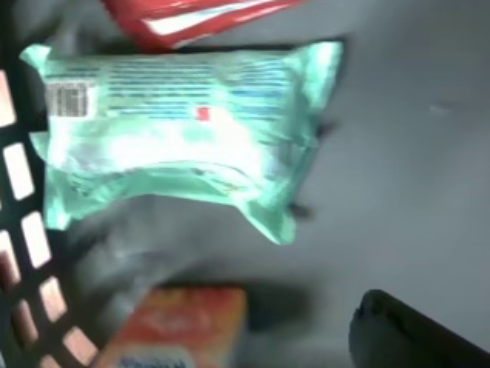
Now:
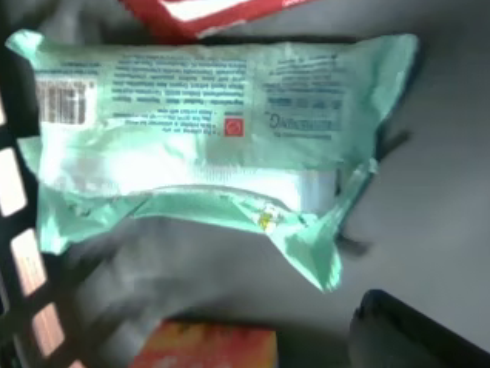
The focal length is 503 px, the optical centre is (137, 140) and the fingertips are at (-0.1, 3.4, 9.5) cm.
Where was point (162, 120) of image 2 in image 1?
[148, 110]
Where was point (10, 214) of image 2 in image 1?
[21, 198]
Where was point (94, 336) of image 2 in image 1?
[91, 306]
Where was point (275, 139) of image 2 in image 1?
[235, 121]
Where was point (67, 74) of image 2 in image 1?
[72, 77]
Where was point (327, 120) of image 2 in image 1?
[274, 107]
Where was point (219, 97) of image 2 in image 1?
[191, 91]
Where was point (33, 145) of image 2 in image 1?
[41, 138]
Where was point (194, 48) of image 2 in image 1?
[171, 55]
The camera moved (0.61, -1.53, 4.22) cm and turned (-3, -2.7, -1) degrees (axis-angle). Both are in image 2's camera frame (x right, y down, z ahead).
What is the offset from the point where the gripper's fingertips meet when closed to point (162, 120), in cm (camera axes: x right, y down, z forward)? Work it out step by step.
Match in image 1: (148, 110)
Lens distortion: small
With the camera's turn undone = (148, 110) rotated by (3, 2.7, 1) degrees = (173, 84)
Parallax in y = 84 − 120 = -36 px
Pixels from centre = 84 − 140 = -56 px
Depth = (focal length × move down − pixels from centre × move ahead) ÷ parallax = (503 × (-1.53) − (-56) × 4.22) ÷ (-36) = (-769.59 − (-236.32)) ÷ (-36) = -533.27 ÷ (-36) = 14.8 cm
Right of the camera = (x − centre x) × depth ÷ focal length = (162 − 137) × 14.8 ÷ 503 = 0.7 cm
Down from the camera = (y − centre y) × depth ÷ focal length = (120 − 140) × 14.8 ÷ 503 = -0.6 cm
From the fingertips = (right, down, depth) − fingertips = (0.7, -0.6, 14.8) − (-0.1, 3.4, 9.5) = (0.8, -4.0, 5.3) cm
Between the fingers? no
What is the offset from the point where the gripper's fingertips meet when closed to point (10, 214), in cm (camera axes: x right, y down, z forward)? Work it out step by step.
Match in image 1: (21, 198)
Lens distortion: small
With the camera's turn undone = (21, 198) rotated by (3, 2.7, 1) degrees = (45, 169)
Parallax in y = 169 − 214 = -45 px
Pixels from centre = 169 − 140 = 29 px
Depth = (focal length × move down − pixels from centre × move ahead) ÷ parallax = (503 × (-1.53) − 29 × 4.22) ÷ (-45) = (-769.59 − 122.38) ÷ (-45) = -891.97 ÷ (-45) = 19.8 cm
Right of the camera = (x − centre x) × depth ÷ focal length = (10 − 137) × 19.8 ÷ 503 = -5.0 cm
Down from the camera = (y − centre y) × depth ÷ focal length = (214 − 140) × 19.8 ÷ 503 = 2.9 cm
From the fingertips = (right, down, depth) − fingertips = (-5.0, 2.9, 19.8) − (-0.1, 3.4, 9.5) = (-4.9, -0.5, 10.3) cm
Between the fingers? no
